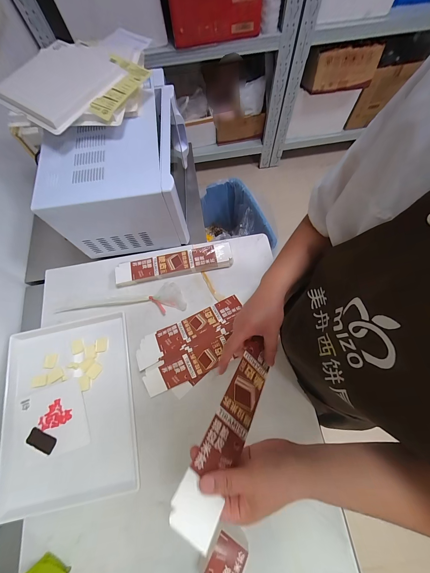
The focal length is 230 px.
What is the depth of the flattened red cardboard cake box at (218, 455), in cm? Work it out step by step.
Edges: (254, 336), (186, 540)
Physical size: about 30.7 cm
Size in the image = sqrt((254 - 186)^2 + (540 - 336)^2) = 215 px
Distance from the camera = focal length * physical size / size in the image = 230 * 30.7 / 215 = 32.8 cm
